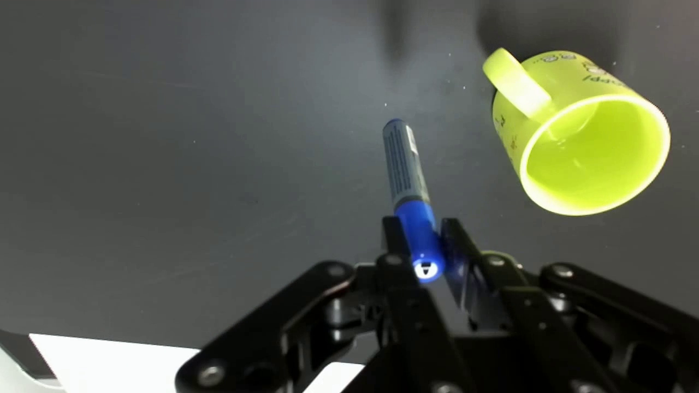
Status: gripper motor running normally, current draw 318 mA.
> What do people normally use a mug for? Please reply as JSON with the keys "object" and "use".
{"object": "mug", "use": "holding drinks"}
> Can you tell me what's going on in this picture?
A black gripper is positioned around the blue end of a marker on a dark surface, with a yellow-green mug lying on its side nearby.
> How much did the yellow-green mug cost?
The photo can't tell me what the mug cost.
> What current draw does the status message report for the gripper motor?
The reported current draw is 318 mA.
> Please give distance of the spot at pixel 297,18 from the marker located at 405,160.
16.9 cm
